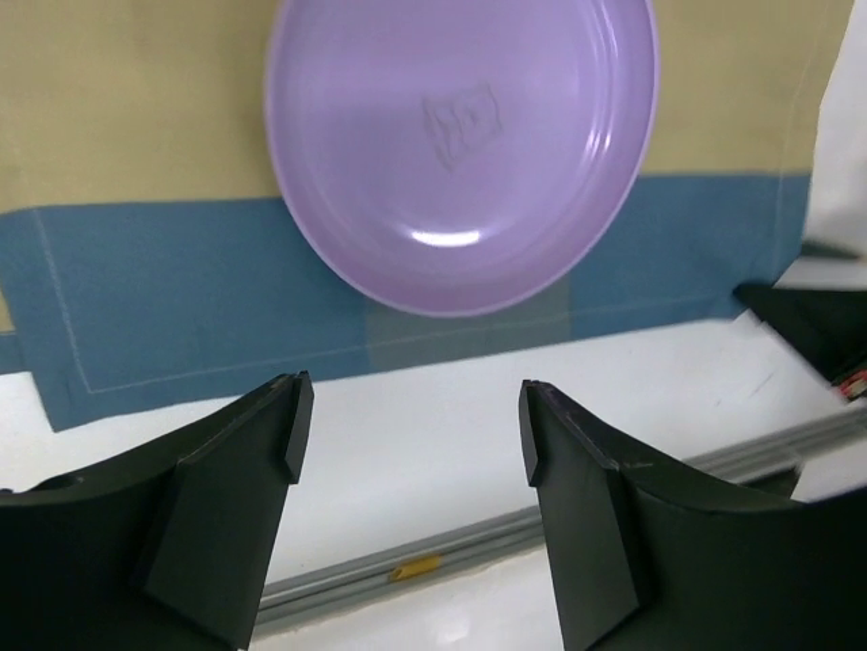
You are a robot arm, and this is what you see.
left shift needed to align gripper with the placemat near (160, 277)?
(A) Yes
(B) No
A
left shift needed to align gripper with the plate near (458, 141)?
(A) Yes
(B) No
B
the depth at the placemat near (160, 277)?
(A) 4.6 inches
(B) 9.8 inches
B
How far forward along the gripper's axis does the plate near (458, 141) sit relative to the gripper's fingertips?
(A) 6.5 inches
(B) 3.2 inches
(C) 1.6 inches
(D) 0.8 inches
A
